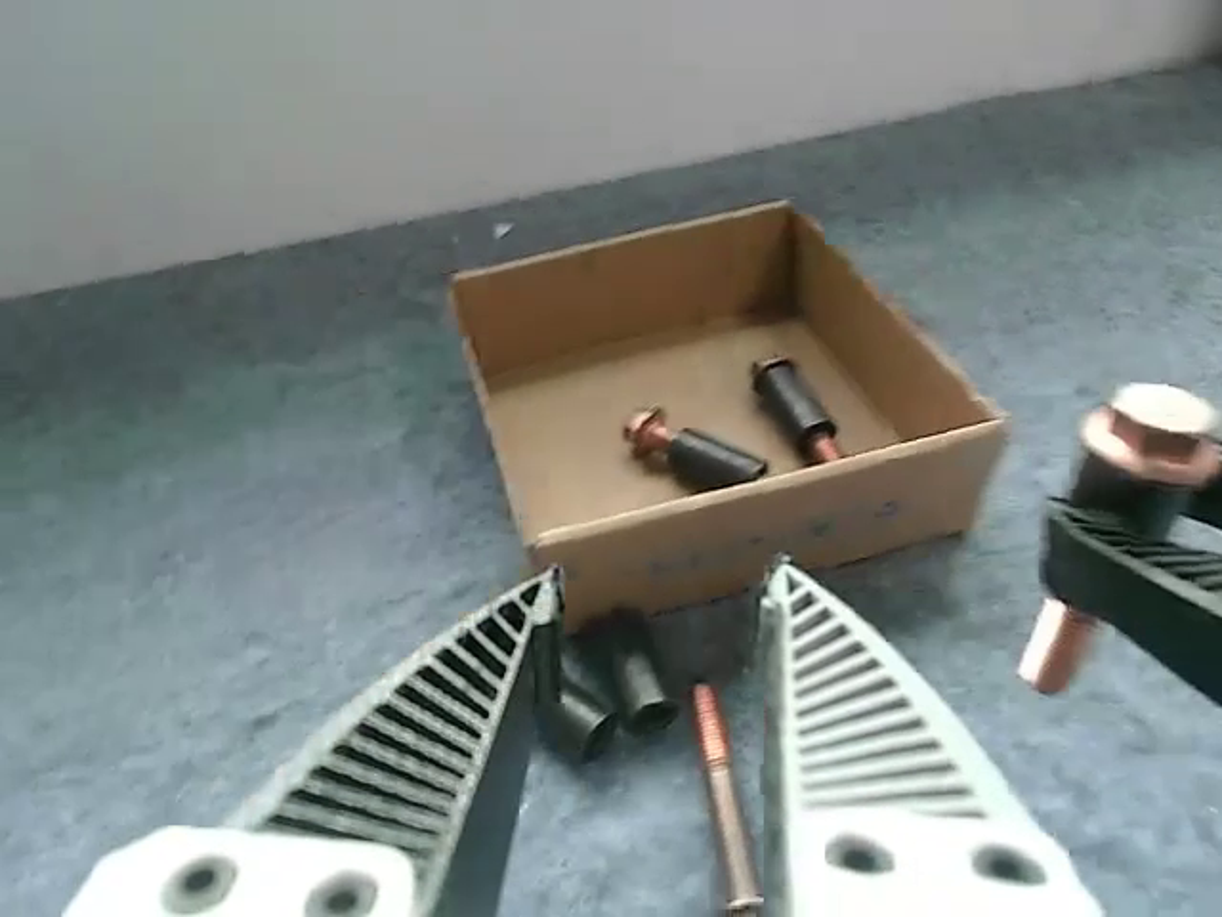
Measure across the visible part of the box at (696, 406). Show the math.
Real size ≈ 16.7 cm
Opposite edges: (498, 459), (931, 344)
Size in pixels = √((931 - 498)² + (459 - 344)²) = 448 px
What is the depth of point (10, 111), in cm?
40.0
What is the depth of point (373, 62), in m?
0.42
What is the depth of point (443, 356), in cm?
39.5
